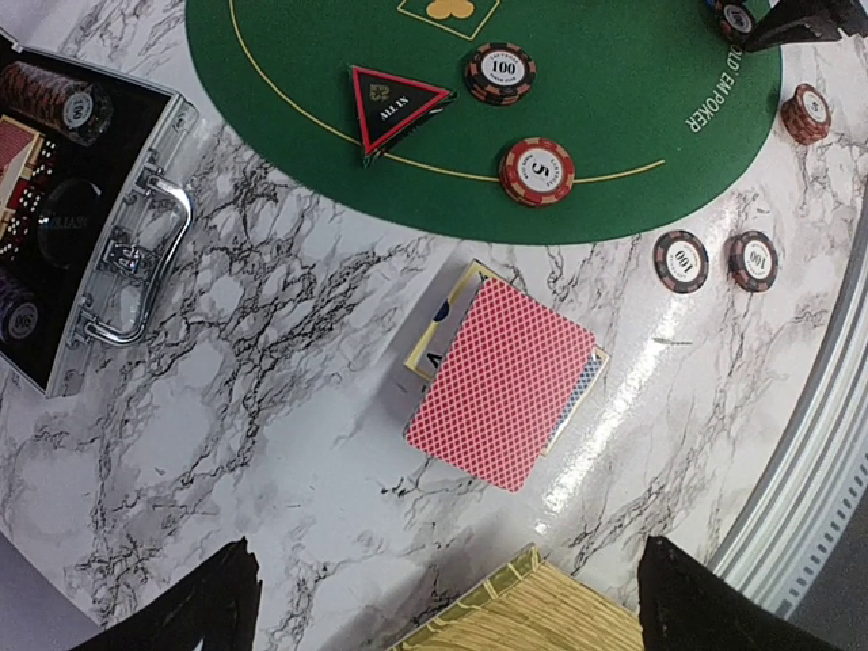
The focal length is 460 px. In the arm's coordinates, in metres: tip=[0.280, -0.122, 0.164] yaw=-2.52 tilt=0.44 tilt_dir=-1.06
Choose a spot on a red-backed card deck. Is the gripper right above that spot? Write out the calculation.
Red-backed card deck: at (490, 414)
Spot straight below the gripper: (434, 449)
Error right in the picture ≈ 0.027 m
Error up in the picture ≈ 0.017 m
Picture right, in the arm's axes = (cos(yaw), sin(yaw)) = (cos(-2.52), sin(-2.52)) = (-0.813, -0.582)
Picture up, in the arm's axes = (-sin(yaw), cos(yaw)) = (0.582, -0.813)
Move = error right × picture right + error up × picture up = 0.027 × (-0.813, -0.582) + 0.017 × (0.582, -0.813) = (-0.012, -0.030) m
Target = tip + move = (0.280, -0.122) + (-0.012, -0.030) = (0.268, -0.152) m
Distance to move = √((-0.012)² + (-0.030)²) = 0.032 m
Lined up (within 0.02 m)? 0.032 ≥ 0.02, so no
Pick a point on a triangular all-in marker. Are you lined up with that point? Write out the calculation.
Triangular all-in marker: at (393, 105)
Spot straight below the gripper: (434, 449)
Error right in the picture ≈ -0.019 m
Error up in the picture ≈ 0.187 m
Picture right, in the arm's axes = (cos(yaw), sin(yaw)) = (cos(-2.52), sin(-2.52)) = (-0.813, -0.582)
Picture up, in the arm's axes = (-sin(yaw), cos(yaw)) = (0.582, -0.813)
Move = error right × picture right + error up × picture up = -0.019 × (-0.813, -0.582) + 0.187 × (0.582, -0.813) = (0.124, -0.141) m
Target = tip + move = (0.280, -0.122) + (0.124, -0.141) = (0.404, -0.263) m
Distance to move = √(0.124² + (-0.141)²) = 0.188 m
Lined up (within 0.02 m)? 0.188 ≥ 0.02, so no
